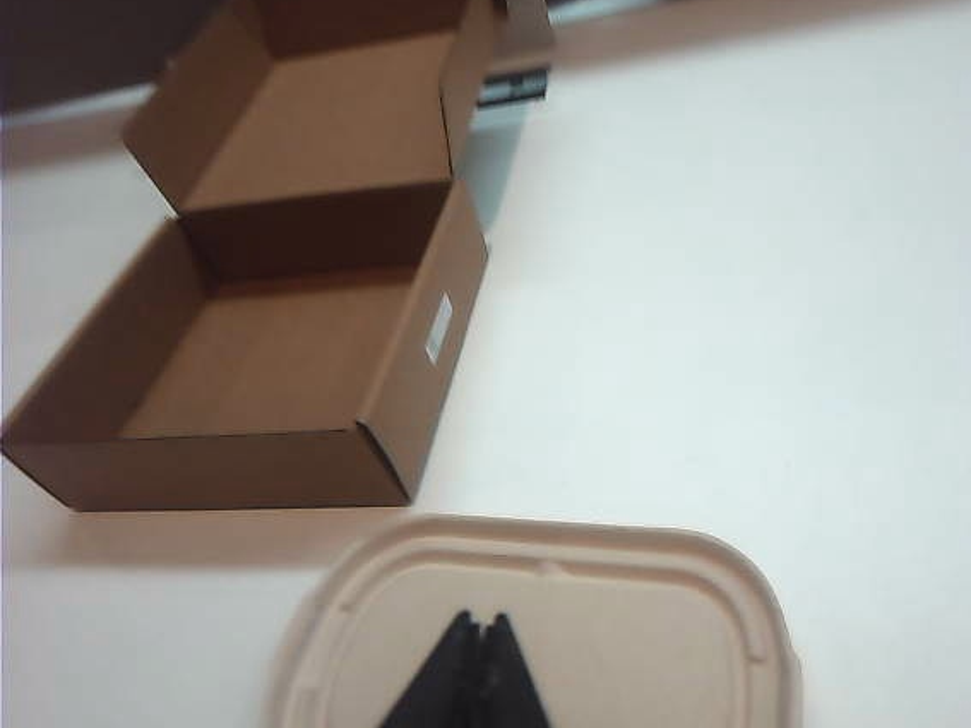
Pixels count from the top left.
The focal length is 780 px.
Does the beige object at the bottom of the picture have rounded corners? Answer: Yes, it does.
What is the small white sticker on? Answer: The box's right side
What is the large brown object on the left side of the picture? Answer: It is an open cardboard box.
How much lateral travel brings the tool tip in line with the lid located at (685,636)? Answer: Right 5.5cm.
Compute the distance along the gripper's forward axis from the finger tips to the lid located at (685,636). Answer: 13.3cm.
